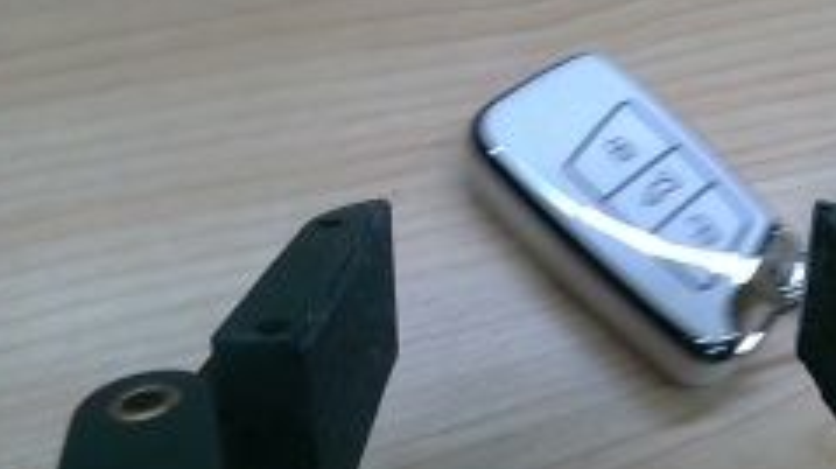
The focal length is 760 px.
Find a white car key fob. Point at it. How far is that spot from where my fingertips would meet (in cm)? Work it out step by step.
Where the fingertips would meet: at (593, 264), depth: about 11.4 cm
White car key fob: at (645, 222), depth: about 13.6 cm
Forward = object depth - fingertip depth = 13.6 - 11.4 = 2.2 cm
Right of the fingertips: about 1.1 cm
Down from the fingertips: about -0.6 cm
Straight-line distance = sqrt(forward^2 + right^2 + down^2) = sqrt(2.2^2 + 1.1^2 + (-0.6)^2) = 2.5 cm
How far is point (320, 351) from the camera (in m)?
0.072
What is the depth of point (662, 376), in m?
0.137
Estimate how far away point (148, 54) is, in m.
0.168
